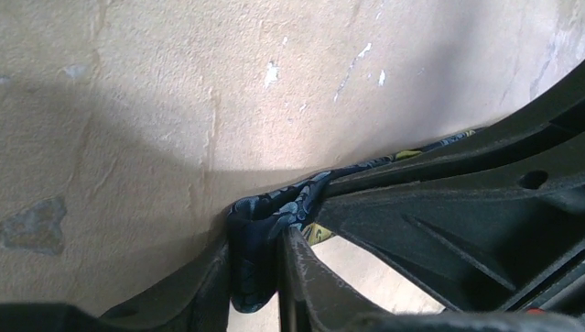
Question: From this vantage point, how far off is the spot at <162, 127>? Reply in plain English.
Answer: The distance from the camera to the spot at <162, 127> is 11.5cm.

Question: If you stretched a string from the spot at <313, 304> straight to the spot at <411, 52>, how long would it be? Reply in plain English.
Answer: The distance from the spot at <313, 304> to the spot at <411, 52> is 15.7cm.

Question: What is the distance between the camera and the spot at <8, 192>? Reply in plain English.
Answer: The spot at <8, 192> sits 9.1cm from the camera.

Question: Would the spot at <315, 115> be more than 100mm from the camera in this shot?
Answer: yes

